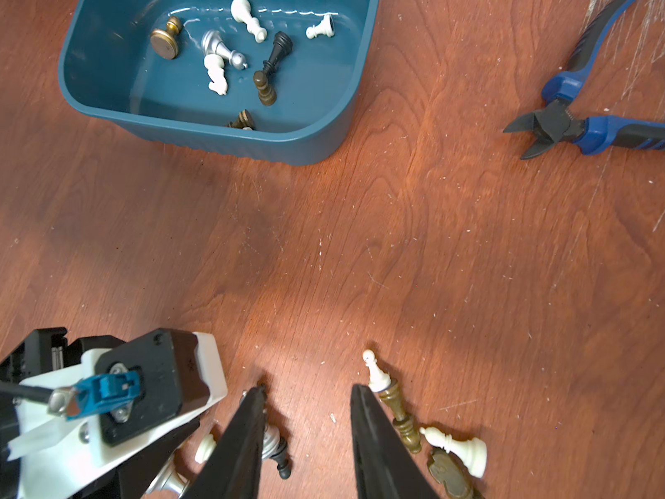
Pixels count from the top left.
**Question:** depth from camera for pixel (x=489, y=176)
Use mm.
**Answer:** 219

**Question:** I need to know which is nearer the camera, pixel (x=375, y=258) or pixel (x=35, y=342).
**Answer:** pixel (x=35, y=342)

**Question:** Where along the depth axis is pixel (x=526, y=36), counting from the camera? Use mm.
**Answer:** 232

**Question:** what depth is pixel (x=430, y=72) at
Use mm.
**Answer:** 237

